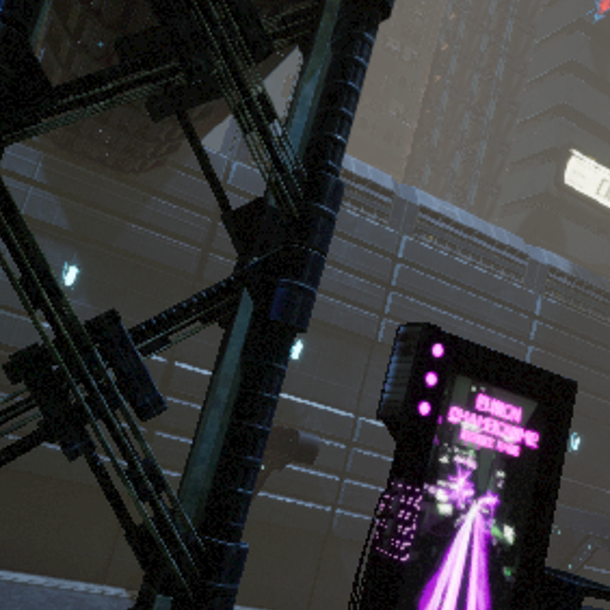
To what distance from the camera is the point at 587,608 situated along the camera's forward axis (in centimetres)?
838

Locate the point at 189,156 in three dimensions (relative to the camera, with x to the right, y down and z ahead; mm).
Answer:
(-3178, -4095, 19379)

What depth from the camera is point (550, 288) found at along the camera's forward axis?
2548 cm

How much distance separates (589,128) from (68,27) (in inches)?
1554

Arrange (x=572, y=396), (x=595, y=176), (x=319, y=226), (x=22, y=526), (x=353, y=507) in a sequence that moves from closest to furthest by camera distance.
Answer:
(x=319, y=226), (x=572, y=396), (x=22, y=526), (x=353, y=507), (x=595, y=176)

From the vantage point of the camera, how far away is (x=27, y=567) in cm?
1701

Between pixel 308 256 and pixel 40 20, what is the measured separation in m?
2.68

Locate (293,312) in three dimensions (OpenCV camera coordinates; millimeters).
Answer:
(-84, 65, 5458)

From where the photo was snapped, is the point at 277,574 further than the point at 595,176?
No

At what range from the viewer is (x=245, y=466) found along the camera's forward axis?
530 centimetres

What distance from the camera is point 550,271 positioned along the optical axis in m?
25.6

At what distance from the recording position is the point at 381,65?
69.7 metres

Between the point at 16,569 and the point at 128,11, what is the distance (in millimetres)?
13345

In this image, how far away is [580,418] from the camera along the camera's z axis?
82.7 feet

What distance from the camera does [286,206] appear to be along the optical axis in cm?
571

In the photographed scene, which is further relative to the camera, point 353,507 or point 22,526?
point 353,507

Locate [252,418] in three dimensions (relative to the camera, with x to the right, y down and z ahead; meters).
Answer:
(-0.40, 0.89, 5.37)

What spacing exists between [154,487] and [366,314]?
16714 mm

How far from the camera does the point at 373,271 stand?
71.0 ft

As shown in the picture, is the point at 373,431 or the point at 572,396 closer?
the point at 572,396

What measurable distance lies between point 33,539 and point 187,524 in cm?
1391

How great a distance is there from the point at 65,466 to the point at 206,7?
47.3ft

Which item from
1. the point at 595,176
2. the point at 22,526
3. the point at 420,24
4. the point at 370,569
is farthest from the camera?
the point at 420,24
